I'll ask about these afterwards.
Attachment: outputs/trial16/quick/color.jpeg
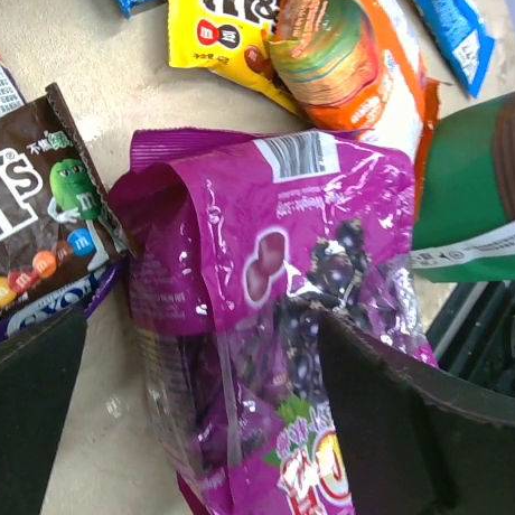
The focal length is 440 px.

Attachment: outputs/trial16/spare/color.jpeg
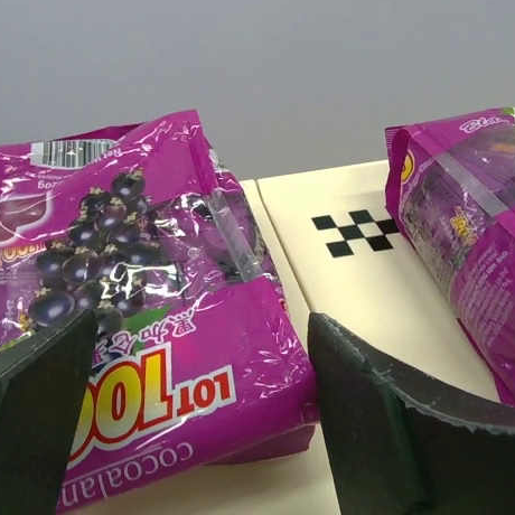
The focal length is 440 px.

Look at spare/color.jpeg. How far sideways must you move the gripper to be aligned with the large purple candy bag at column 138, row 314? 2.1 centimeters to the left
